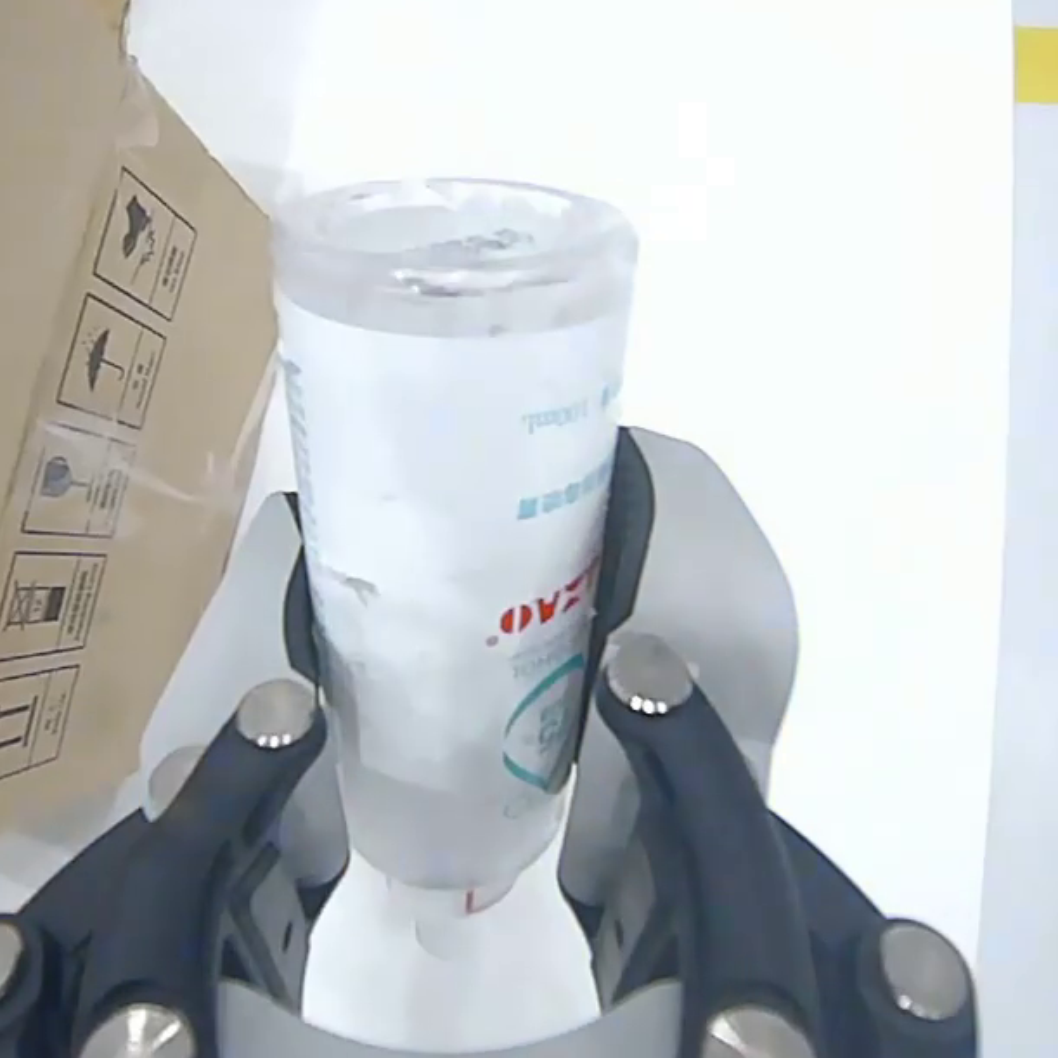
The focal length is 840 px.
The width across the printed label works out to 3 cm.
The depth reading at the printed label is 8 cm.
